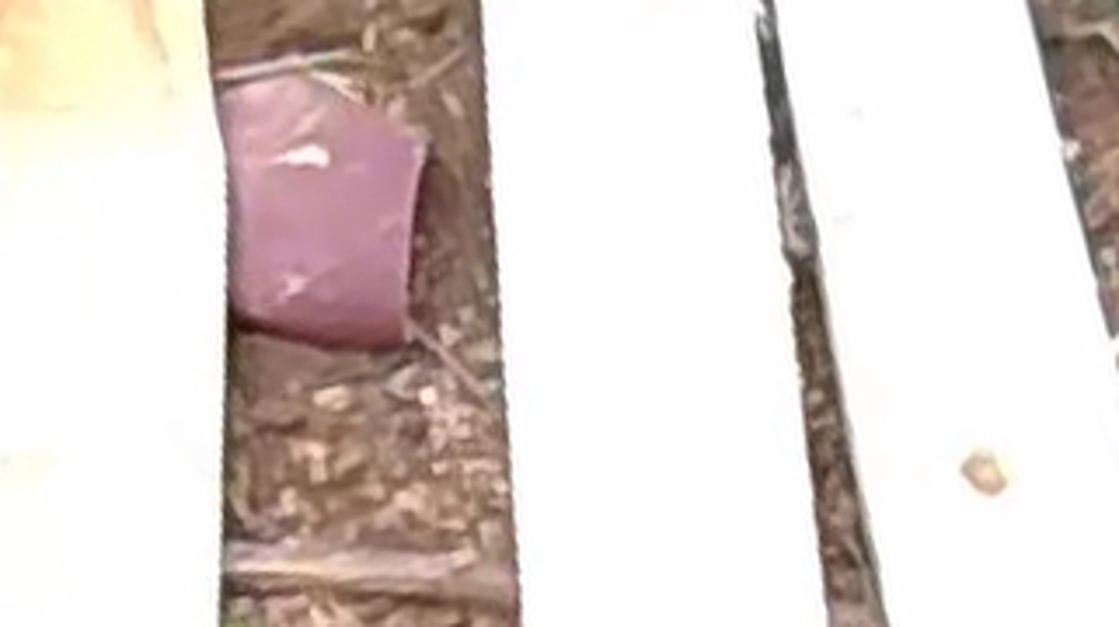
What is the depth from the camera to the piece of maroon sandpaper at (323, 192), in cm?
74.3
